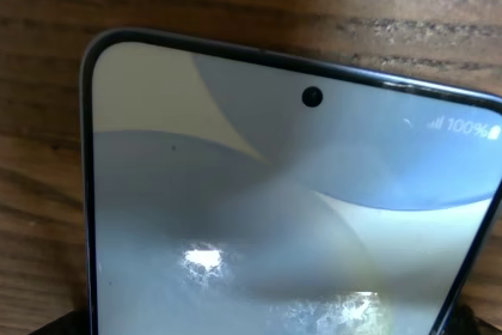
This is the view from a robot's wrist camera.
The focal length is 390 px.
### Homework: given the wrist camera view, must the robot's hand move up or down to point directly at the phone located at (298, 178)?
up

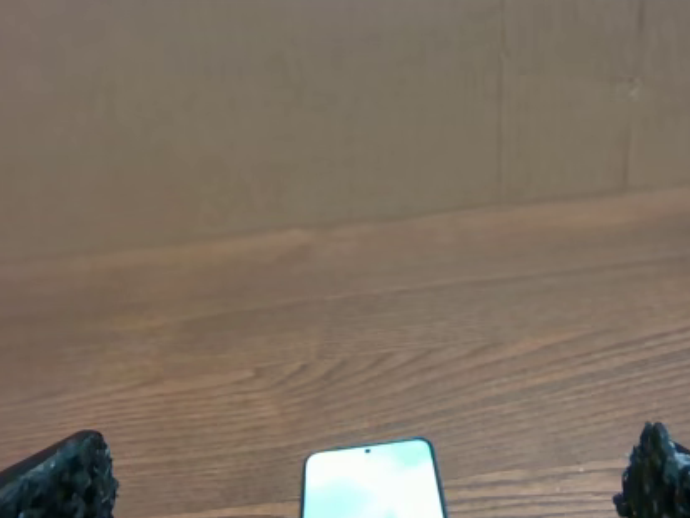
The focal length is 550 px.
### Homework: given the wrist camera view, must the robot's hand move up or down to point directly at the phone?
down

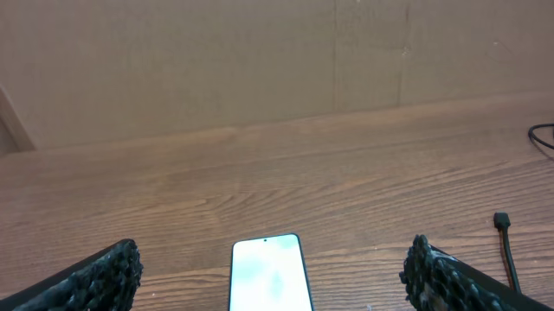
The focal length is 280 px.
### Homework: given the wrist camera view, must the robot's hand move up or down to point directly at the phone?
down

